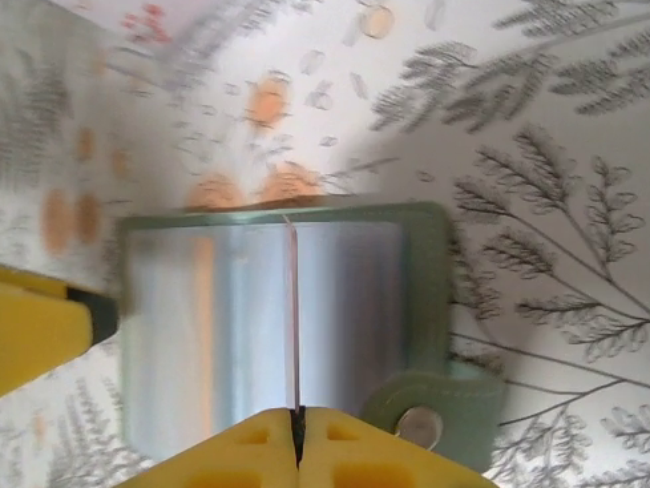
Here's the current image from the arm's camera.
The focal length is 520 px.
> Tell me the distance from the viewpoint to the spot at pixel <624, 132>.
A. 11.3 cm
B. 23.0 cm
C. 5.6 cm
A. 11.3 cm
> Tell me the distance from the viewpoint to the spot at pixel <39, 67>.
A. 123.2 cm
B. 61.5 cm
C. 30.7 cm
C. 30.7 cm
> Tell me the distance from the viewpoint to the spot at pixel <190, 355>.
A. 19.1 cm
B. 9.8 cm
A. 19.1 cm
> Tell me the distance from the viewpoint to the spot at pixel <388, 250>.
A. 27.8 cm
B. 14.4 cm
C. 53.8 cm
B. 14.4 cm
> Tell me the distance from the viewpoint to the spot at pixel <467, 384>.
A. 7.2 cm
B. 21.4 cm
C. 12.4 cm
C. 12.4 cm
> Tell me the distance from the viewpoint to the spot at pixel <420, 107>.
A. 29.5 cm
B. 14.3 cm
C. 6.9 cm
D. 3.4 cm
B. 14.3 cm
